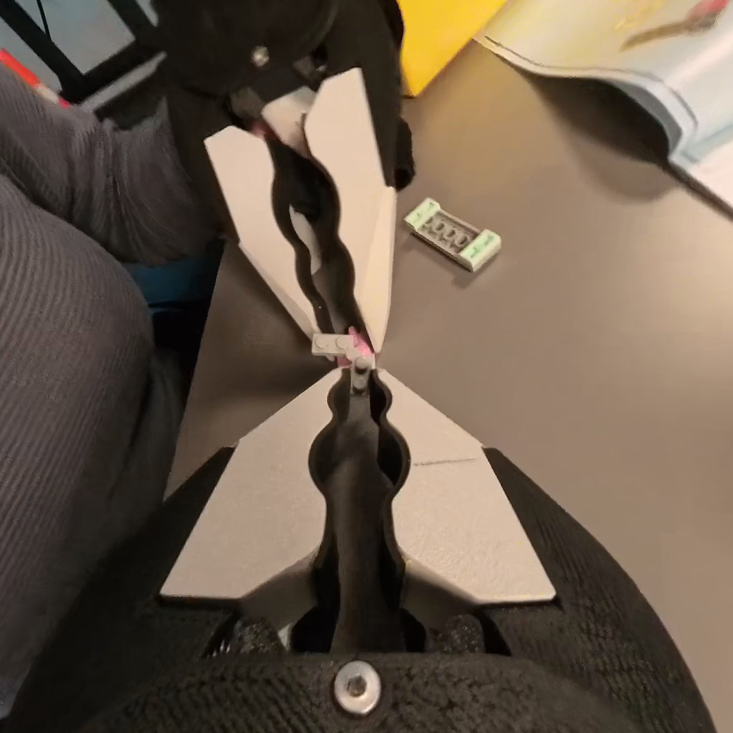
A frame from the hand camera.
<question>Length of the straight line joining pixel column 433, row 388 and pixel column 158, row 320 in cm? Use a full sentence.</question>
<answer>In the real scene, pixel column 433, row 388 and pixel column 158, row 320 are separated by 38.9 cm, point to point.</answer>
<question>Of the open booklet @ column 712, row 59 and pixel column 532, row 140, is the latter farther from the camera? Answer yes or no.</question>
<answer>Yes.</answer>
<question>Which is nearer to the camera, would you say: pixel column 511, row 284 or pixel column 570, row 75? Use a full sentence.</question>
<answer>In the comparison between pixel column 511, row 284 and pixel column 570, row 75, the closer to the camera is pixel column 511, row 284.</answer>
